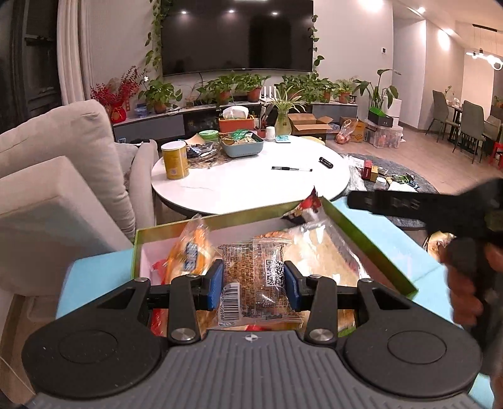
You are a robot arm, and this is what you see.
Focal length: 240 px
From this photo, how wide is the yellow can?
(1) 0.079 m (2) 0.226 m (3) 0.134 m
1
